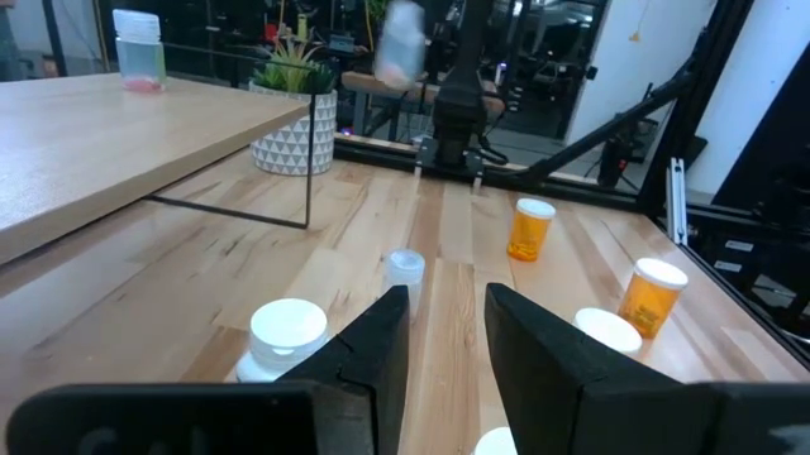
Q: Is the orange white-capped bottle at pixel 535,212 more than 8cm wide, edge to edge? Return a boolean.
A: false
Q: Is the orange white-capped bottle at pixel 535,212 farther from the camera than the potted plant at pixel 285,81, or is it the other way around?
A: Looks like the potted plant.
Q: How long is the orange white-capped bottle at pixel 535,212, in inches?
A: That's around 2.9in.
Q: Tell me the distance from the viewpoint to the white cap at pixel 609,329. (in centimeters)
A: About 27.9cm.
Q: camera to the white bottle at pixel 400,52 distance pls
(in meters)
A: It's 0.333m away.
